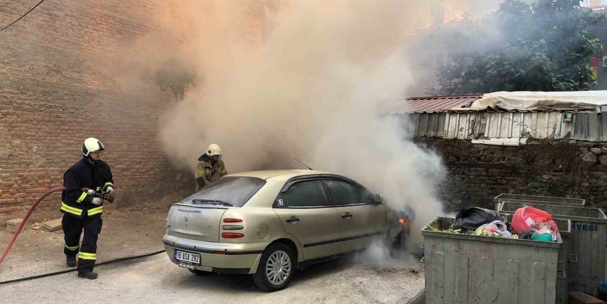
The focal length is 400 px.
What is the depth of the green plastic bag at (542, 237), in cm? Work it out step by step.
Edge pixels: (531, 237), (552, 237)
Real size ≈ 17.7 cm
Size in the image = 552 − 531 = 21 px
Distance = focal length × real size / size in the image = 400 × 17.7 / 21 = 337.1 cm
